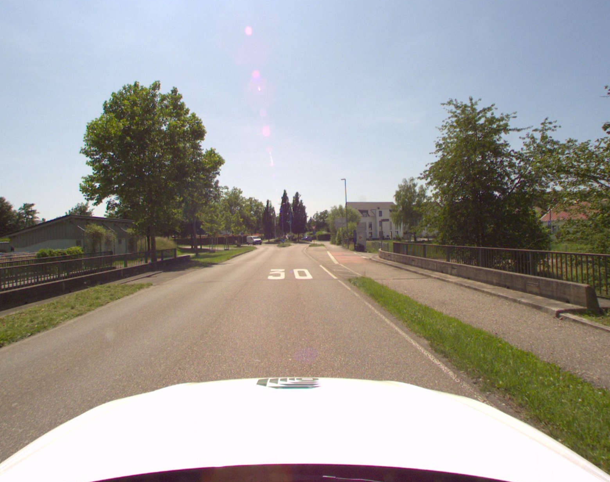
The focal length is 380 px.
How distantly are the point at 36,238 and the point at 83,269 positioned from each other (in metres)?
21.1

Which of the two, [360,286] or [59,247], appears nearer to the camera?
[360,286]

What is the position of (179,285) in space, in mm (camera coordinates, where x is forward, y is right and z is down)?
(12248, -4165, 1454)

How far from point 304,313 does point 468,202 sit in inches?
607

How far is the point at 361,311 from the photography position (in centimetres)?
756

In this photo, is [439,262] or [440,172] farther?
[440,172]

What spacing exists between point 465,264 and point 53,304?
1313 centimetres

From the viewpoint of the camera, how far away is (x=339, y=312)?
7505 millimetres

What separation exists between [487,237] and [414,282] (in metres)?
10.1

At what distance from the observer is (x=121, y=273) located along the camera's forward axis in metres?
14.9

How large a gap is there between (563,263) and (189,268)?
52.9 ft

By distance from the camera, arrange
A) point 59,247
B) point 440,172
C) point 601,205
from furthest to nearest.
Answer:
1. point 59,247
2. point 440,172
3. point 601,205

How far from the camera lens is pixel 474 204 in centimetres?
1965

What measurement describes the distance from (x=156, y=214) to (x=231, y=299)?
22325 millimetres

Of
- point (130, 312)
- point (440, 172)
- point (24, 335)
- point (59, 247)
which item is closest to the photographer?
point (24, 335)

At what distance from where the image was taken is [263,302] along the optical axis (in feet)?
28.3

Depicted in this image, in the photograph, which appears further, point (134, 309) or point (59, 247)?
point (59, 247)

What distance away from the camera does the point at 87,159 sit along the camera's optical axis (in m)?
25.8

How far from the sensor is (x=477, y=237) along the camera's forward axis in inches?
801

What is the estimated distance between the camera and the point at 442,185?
22935 mm

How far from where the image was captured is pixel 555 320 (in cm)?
703

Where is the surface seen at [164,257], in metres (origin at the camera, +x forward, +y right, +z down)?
(23.11, -8.77, 1.02)

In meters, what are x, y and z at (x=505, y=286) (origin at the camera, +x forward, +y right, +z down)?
(9.94, 5.03, 1.13)
